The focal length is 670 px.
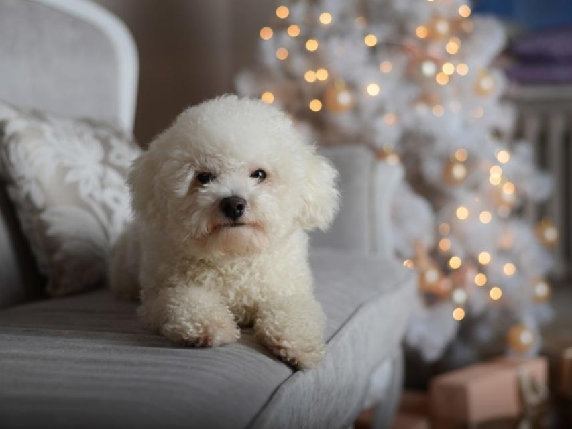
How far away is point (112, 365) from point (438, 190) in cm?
180

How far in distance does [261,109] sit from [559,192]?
2.45 metres

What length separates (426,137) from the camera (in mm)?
2348

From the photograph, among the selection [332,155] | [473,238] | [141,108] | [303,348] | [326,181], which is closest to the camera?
[303,348]

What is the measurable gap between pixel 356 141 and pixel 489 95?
1.75 feet

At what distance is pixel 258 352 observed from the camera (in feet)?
3.15

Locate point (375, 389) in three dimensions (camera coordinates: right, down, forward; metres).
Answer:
(0.23, 0.44, 1.71)

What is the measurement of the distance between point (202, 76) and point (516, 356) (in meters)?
2.04

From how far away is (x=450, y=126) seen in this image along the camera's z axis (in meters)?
2.34

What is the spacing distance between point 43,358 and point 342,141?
1638 millimetres

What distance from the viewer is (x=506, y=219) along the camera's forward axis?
2610mm

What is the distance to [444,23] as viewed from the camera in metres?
2.41

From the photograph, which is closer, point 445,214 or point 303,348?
point 303,348

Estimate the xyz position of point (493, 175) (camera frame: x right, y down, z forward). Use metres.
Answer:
(0.73, -0.14, 2.38)

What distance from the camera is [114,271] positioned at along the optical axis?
1389 millimetres

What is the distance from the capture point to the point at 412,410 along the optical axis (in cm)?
231

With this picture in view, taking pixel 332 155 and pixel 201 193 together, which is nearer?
pixel 201 193

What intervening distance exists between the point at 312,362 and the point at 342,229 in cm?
99

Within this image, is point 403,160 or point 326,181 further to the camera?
point 403,160

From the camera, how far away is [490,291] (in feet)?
7.91

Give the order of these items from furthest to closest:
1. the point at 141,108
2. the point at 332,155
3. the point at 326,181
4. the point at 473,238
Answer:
the point at 141,108
the point at 473,238
the point at 332,155
the point at 326,181

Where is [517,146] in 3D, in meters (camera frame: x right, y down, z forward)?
(0.89, -0.26, 2.58)

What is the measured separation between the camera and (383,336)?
59.0 inches
